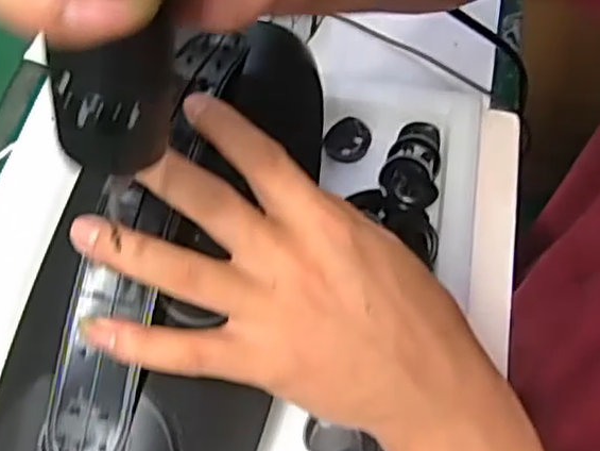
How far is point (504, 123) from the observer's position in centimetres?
55.0

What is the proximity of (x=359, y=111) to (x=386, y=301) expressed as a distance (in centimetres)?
23.9

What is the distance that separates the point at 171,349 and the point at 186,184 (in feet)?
0.22

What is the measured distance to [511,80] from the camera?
0.57 m

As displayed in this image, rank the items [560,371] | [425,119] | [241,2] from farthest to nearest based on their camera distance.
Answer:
[425,119] → [560,371] → [241,2]

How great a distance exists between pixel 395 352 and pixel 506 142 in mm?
306

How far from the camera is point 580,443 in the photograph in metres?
0.35

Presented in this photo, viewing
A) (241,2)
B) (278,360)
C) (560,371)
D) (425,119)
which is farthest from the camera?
(425,119)

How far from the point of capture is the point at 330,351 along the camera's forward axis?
0.29 meters

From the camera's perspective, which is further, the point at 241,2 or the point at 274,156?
the point at 274,156

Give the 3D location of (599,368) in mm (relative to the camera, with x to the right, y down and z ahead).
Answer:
(143, 68, 341)

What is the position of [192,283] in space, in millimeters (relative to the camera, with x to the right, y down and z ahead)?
(-42, 23, 280)

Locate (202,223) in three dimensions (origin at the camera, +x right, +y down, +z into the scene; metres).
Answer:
(-0.040, -0.001, 0.290)

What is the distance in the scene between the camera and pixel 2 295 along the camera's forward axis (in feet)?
1.47

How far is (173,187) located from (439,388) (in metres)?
0.14

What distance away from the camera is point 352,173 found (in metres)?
0.50

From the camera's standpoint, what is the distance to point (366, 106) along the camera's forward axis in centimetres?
50.3

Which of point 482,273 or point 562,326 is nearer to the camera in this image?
point 562,326

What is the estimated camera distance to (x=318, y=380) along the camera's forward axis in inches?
11.31

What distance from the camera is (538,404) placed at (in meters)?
0.39

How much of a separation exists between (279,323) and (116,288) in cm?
7.0

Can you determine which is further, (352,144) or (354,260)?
(352,144)

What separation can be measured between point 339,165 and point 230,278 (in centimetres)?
23.0
